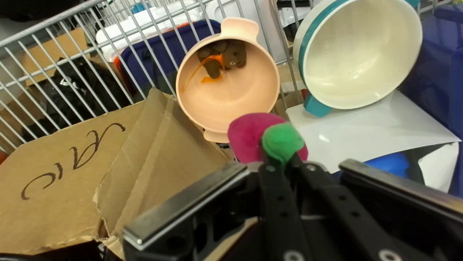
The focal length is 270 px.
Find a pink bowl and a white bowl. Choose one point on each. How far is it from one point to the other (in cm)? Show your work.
Pink bowl: pixel (235, 98), depth ≈ 35.6 cm
White bowl: pixel (362, 51), depth ≈ 33.4 cm
Gap across the image ≈ 16.8 cm
Depth gap = 35.6 − 33.4 = 2.2 cm
Distance = √(gap across the image² + depth gap²) = √(16.8² + 2.2²) = 16.9 cm
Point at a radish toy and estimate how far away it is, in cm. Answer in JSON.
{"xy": [254, 136], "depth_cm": 17.8}
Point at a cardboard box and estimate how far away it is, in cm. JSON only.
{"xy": [155, 166], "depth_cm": 26.4}
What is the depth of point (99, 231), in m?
0.19
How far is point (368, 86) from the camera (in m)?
0.33
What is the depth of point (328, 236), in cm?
8.7
